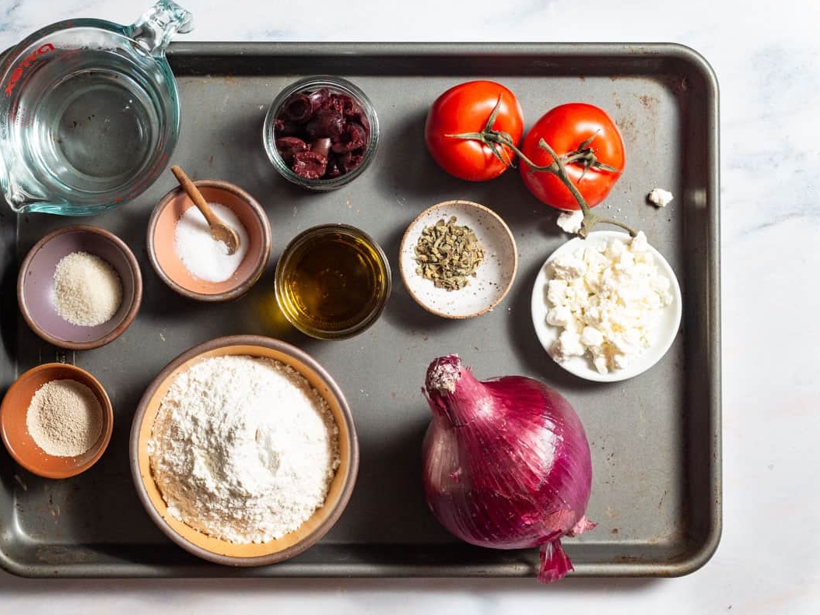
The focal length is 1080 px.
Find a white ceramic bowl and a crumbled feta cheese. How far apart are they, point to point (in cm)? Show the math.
White ceramic bowl: at (586, 361), depth ≈ 66.0 cm
Crumbled feta cheese: at (605, 301), depth ≈ 65.0 cm
Difference across the image ≈ 3.8 cm
Depth difference = 66.0 − 65.0 = 1.0 cm
Straight-line distance = √(difference across the image² + depth difference²) = √(3.8² + 1.0²) = 3.9 cm
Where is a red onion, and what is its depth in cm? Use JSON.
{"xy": [504, 464], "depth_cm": 59.6}
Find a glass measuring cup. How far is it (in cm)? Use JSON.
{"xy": [84, 113], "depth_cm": 66.3}
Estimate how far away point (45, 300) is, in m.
0.657
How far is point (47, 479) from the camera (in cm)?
66.9
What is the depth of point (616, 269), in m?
0.652
